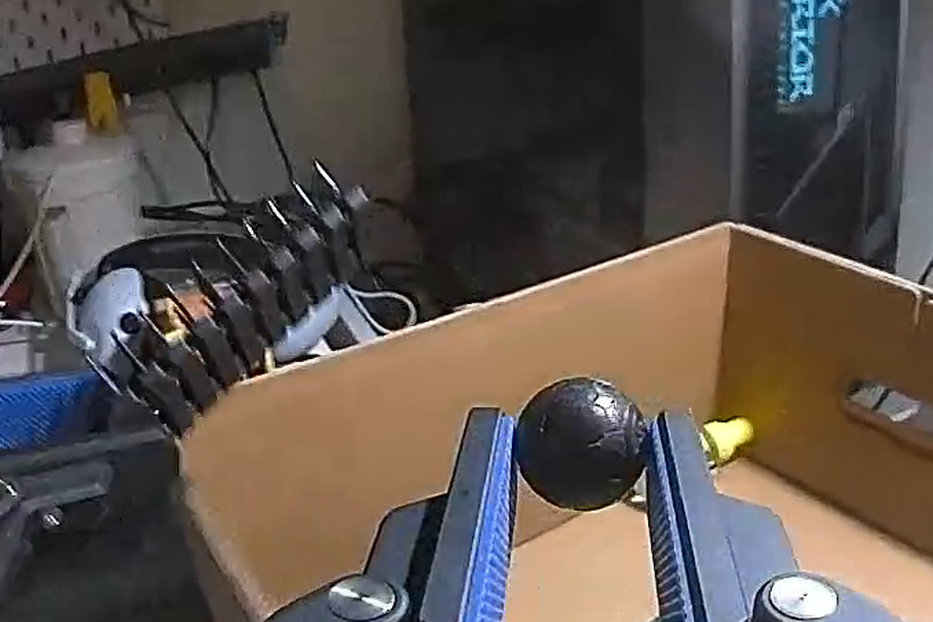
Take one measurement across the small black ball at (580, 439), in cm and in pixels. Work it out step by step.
Real span ≈ 2.0 cm
Opposite edges: (580, 377), (580, 509)
Span in the image = 509 - 377 = 132 px
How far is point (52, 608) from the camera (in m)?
0.38
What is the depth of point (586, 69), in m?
0.60
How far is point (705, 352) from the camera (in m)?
0.51
